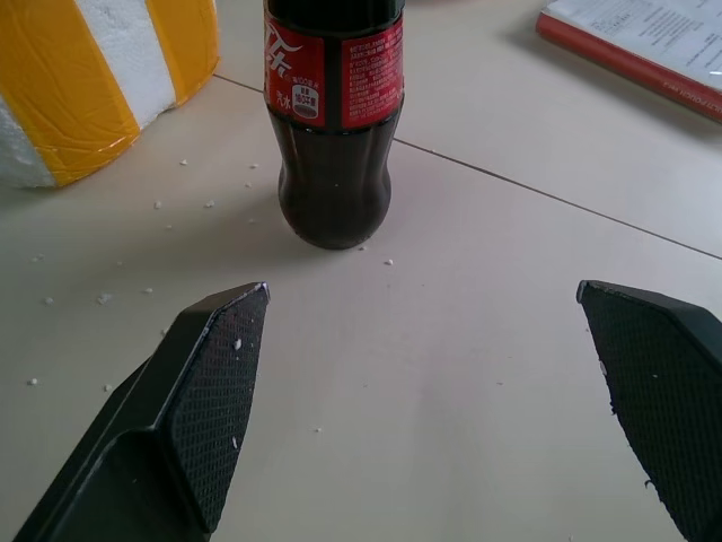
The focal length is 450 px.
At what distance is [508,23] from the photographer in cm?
35.5

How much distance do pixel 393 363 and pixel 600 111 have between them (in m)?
0.237

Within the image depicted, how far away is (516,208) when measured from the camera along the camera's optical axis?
0.247 m

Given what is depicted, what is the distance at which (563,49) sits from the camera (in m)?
0.339

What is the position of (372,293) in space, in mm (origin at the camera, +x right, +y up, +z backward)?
(8, -10, -211)

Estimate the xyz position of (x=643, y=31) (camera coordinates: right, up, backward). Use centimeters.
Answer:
(20.3, 17.0, -31.2)

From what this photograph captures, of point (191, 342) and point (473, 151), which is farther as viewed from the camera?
point (473, 151)

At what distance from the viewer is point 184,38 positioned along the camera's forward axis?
256 millimetres

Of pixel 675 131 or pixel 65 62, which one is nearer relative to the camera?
pixel 65 62

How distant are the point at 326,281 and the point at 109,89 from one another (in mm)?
149

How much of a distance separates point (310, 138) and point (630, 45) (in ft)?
0.901

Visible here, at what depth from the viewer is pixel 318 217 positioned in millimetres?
209

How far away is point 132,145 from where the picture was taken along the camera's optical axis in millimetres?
254

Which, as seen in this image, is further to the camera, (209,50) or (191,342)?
(209,50)

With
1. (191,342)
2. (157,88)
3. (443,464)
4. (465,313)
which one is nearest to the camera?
(191,342)

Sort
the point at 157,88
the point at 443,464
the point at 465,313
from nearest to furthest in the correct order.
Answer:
the point at 443,464 → the point at 465,313 → the point at 157,88

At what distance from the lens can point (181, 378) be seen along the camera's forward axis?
0.206 feet

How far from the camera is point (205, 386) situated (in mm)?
68

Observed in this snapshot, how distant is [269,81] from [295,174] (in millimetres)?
42

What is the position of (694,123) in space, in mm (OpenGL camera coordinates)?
(227, 99, -296)

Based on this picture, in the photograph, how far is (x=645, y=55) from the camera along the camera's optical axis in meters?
0.305

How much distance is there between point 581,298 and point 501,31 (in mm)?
318

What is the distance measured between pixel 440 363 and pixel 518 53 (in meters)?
0.261
